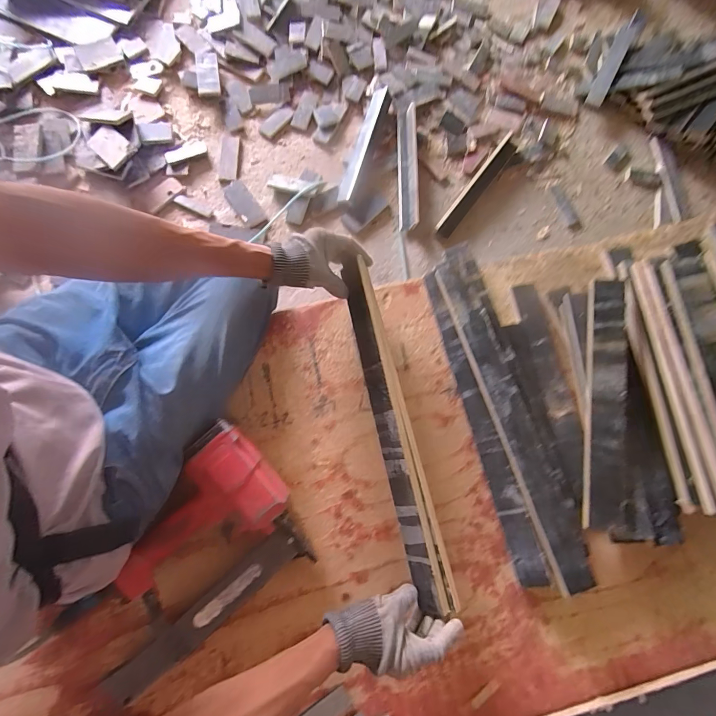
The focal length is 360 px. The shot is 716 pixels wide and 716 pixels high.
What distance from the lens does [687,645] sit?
50.7 centimetres

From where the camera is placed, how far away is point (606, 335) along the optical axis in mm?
543

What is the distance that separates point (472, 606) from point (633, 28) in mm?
2440

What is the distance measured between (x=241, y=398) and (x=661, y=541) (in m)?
0.68

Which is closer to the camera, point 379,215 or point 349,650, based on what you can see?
point 349,650

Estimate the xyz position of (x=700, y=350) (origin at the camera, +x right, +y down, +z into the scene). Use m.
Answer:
(0.477, -0.010, 0.485)

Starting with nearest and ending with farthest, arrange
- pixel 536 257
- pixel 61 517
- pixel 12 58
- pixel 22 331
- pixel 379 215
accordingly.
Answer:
pixel 61 517
pixel 22 331
pixel 536 257
pixel 379 215
pixel 12 58

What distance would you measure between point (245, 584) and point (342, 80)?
1.87m

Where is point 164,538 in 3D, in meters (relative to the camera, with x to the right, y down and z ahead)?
(-0.269, 0.253, 0.500)

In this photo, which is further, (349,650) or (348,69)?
(348,69)

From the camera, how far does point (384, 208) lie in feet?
4.77

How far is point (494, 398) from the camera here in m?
0.54

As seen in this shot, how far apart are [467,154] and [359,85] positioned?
547 mm

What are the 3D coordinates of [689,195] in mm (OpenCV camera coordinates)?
(1415, -691, 1512)

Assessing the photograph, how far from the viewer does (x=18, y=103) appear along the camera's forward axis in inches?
62.28

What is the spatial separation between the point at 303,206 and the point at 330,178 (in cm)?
16.4

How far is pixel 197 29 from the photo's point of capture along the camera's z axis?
1.64m

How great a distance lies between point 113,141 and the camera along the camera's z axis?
5.001 feet

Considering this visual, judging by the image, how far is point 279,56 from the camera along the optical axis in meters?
1.56

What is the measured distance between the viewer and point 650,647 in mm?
506

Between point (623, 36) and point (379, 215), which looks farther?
point (623, 36)

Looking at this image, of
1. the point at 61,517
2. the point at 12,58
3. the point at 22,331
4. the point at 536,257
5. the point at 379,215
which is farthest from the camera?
the point at 12,58

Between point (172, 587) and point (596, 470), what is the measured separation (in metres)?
0.65
